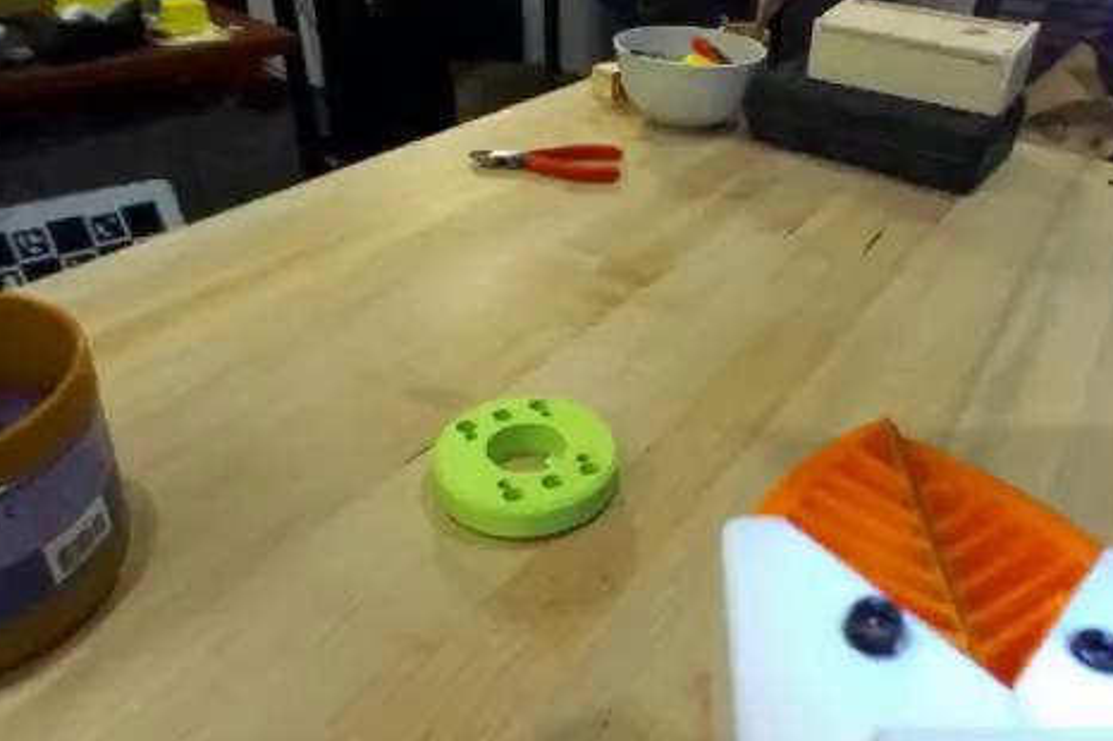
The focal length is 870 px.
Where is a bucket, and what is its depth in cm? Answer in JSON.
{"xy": [10, 505], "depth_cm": 28.9}
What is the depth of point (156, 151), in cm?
309.6
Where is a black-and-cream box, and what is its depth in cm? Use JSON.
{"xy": [904, 87], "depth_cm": 79.3}
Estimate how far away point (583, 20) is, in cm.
271.6
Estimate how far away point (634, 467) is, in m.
0.446
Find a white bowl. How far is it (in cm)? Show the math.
Pixel: (689, 68)
Opposite edges: (622, 77), (751, 77)
Apparent span = 751 - 622 = 129 px
True span: about 12.5 cm
Depth = focal length * true span / apparent span = 870 * 12.5 / 129 = 84.3 cm
